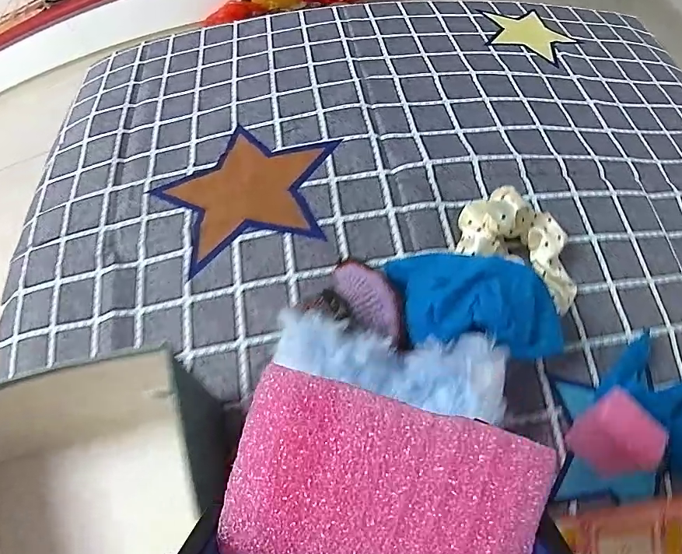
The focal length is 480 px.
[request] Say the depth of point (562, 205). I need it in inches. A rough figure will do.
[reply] 15 in
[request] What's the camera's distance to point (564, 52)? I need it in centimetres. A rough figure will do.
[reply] 49 cm
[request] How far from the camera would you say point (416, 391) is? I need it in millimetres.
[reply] 243 mm
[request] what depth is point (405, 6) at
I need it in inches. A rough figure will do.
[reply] 21 in
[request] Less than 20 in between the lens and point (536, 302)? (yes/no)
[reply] yes
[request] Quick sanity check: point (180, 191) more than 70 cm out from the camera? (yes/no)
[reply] no
